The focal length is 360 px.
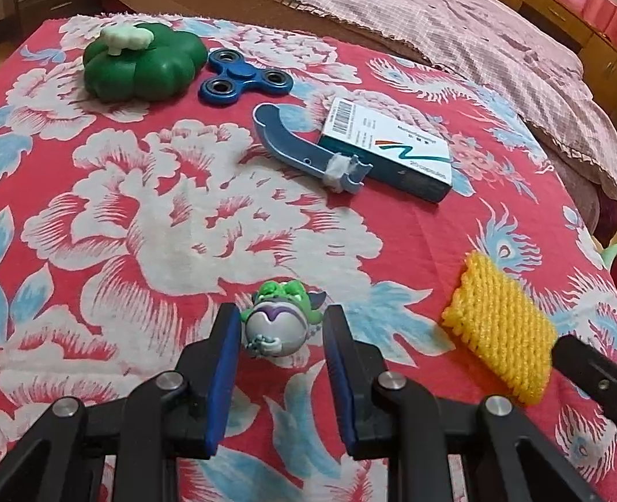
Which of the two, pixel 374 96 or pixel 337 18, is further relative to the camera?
pixel 337 18

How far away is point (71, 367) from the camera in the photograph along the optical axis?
0.377 ft

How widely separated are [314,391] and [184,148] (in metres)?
0.148

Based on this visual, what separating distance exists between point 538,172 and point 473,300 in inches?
8.94

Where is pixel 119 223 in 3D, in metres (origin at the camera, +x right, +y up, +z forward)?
(-0.092, 0.012, 0.154)

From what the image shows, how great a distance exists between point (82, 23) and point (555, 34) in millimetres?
3056

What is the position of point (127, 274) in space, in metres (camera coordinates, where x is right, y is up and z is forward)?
(-0.080, -0.012, 0.143)

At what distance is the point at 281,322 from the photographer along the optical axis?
0.112 metres

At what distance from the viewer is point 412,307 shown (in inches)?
6.89

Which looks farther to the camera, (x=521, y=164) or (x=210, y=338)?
(x=521, y=164)

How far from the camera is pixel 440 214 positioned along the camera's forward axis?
0.218 metres

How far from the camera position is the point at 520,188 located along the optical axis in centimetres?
27.2

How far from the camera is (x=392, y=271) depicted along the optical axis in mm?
184

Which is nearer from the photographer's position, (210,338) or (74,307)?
(210,338)

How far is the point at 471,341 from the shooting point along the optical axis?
0.521 ft

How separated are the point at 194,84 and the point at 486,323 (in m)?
0.242

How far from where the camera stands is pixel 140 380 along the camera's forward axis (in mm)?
123

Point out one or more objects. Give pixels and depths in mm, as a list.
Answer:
- small green-topped figurine (280, 322): 112 mm
